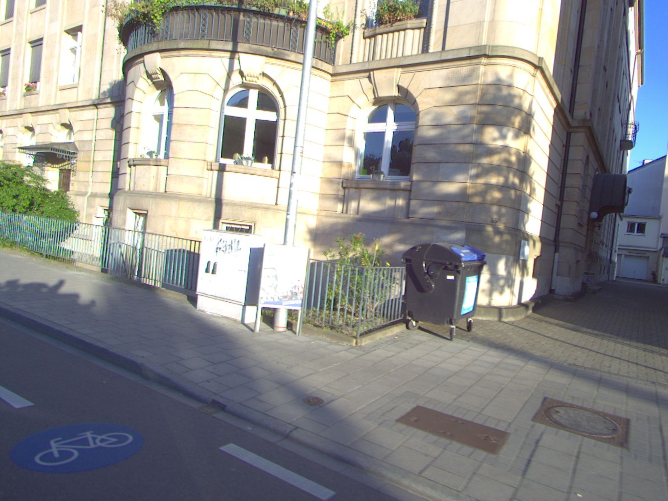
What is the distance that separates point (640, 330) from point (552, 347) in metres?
3.56

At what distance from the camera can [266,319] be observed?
723 cm

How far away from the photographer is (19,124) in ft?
73.2

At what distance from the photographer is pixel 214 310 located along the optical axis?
743 centimetres

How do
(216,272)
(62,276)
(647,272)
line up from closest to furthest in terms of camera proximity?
(216,272) < (62,276) < (647,272)

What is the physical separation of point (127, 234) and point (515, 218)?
9.64 m

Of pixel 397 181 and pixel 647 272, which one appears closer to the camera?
pixel 397 181

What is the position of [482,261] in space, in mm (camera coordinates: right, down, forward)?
(2576, 175, 7439)

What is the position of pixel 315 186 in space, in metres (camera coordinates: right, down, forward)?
(-0.45, -1.56, 11.29)

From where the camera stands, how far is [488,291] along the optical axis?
897cm

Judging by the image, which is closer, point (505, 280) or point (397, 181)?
point (505, 280)

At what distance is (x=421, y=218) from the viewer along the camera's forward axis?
9.70 m

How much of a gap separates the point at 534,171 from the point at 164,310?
326 inches

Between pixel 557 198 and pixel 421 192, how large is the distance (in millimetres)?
5530

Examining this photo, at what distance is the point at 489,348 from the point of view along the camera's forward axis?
21.6ft

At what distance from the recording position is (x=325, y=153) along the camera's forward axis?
11325 millimetres

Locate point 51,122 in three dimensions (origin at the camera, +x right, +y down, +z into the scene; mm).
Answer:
(-12328, -5412, 20430)

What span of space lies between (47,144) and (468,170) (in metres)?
19.4

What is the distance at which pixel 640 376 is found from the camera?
18.9 feet

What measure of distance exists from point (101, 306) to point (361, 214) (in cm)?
572

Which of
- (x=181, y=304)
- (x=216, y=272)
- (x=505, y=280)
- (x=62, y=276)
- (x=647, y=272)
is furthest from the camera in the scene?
(x=647, y=272)

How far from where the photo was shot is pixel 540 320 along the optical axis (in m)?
9.30

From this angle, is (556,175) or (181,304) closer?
(181,304)
